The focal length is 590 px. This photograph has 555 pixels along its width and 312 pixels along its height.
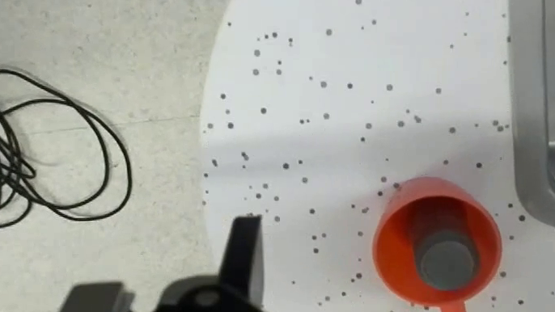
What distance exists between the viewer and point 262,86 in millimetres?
301

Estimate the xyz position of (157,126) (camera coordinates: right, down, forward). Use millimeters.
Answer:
(-183, -45, 933)

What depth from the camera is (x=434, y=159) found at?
296 millimetres

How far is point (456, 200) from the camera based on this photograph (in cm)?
26.5

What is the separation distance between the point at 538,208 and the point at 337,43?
131mm

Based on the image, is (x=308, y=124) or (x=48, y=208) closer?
(x=308, y=124)

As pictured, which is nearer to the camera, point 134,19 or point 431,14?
point 431,14

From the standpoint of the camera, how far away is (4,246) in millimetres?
1050

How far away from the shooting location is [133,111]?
0.933 metres

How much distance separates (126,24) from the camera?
0.893m

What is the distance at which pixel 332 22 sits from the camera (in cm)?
28.5

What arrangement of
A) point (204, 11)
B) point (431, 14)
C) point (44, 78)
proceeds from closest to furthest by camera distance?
1. point (431, 14)
2. point (204, 11)
3. point (44, 78)

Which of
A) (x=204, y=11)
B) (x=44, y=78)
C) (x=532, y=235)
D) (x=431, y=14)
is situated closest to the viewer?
(x=431, y=14)

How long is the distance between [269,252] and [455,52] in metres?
0.145

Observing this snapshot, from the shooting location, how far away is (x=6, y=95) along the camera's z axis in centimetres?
96.2

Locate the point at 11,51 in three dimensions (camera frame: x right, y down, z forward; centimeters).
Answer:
(-40.0, -15.8, 93.8)

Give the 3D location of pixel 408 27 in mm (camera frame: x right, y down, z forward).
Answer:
(63, -61, 279)

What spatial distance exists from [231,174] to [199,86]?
0.602m

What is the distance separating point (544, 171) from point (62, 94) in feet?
2.664

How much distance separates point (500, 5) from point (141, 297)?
35.12 inches

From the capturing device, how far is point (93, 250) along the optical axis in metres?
1.022
